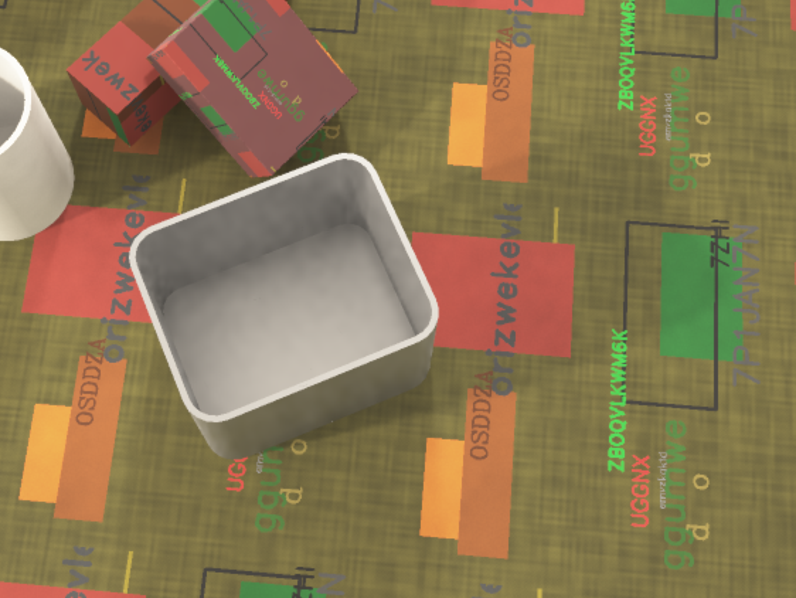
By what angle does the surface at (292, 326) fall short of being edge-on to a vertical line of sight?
around 90 degrees
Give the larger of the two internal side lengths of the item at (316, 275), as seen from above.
around 12 cm
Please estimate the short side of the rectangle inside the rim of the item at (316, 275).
around 10 cm
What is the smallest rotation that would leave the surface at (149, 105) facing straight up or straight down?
around 90 degrees
